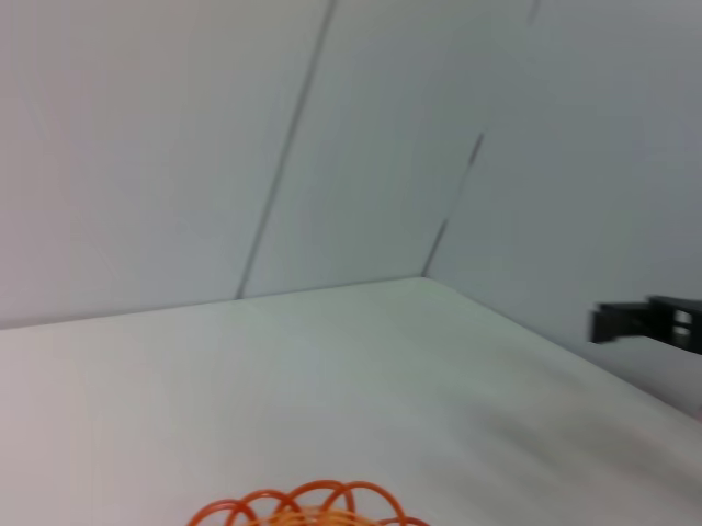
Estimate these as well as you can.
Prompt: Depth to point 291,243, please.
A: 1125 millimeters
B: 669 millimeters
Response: B

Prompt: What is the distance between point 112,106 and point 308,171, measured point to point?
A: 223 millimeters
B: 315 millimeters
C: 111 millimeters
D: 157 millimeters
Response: A

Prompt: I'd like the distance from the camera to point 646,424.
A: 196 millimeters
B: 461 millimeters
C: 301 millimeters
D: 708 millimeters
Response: D

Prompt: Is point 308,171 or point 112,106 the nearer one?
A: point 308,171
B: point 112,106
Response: B

